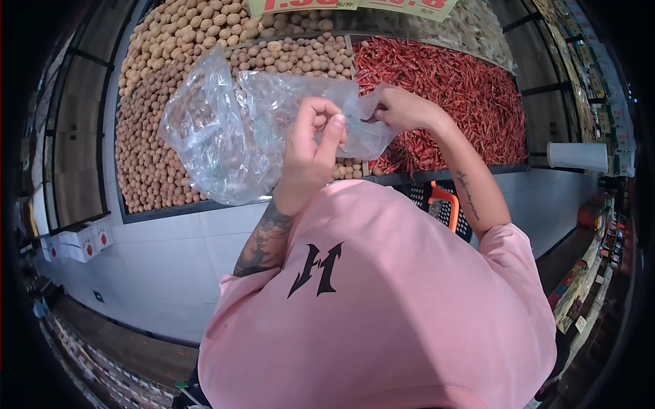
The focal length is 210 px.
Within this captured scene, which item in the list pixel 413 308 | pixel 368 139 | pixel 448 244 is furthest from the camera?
pixel 368 139

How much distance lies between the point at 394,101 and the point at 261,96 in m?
0.279

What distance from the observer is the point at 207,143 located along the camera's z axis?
35.6 centimetres

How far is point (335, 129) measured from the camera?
223 millimetres

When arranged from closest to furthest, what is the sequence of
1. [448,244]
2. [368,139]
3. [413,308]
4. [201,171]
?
1. [413,308]
2. [448,244]
3. [368,139]
4. [201,171]

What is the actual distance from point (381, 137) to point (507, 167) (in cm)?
63.4

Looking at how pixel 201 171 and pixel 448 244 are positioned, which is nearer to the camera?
pixel 448 244

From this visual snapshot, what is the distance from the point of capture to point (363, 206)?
0.342m

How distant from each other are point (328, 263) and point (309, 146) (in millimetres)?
131

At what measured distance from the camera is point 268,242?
0.306 m

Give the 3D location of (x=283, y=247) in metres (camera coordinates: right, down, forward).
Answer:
(-0.082, 0.078, 0.334)

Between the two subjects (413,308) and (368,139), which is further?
(368,139)

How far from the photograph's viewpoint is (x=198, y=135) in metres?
0.333

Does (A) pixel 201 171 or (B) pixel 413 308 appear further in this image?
(A) pixel 201 171

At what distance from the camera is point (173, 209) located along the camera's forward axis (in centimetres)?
46.0

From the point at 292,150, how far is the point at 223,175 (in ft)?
0.671

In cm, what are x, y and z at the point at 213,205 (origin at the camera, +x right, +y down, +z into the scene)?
(-30.3, 1.1, 46.7)

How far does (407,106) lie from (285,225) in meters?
0.248

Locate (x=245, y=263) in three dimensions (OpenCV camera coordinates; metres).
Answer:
(-0.149, 0.107, 0.324)

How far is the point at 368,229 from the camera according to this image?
0.288m

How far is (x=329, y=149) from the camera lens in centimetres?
22.7

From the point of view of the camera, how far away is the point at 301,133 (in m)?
0.214

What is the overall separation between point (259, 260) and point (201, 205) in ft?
0.915
